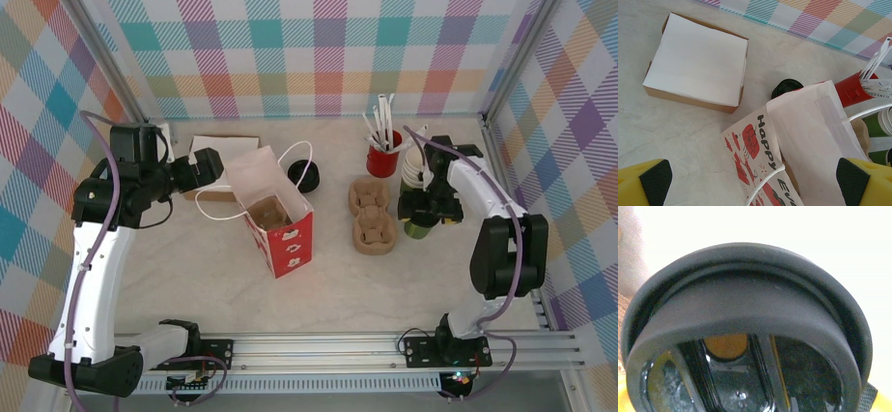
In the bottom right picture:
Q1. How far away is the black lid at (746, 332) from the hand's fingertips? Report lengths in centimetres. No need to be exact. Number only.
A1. 5

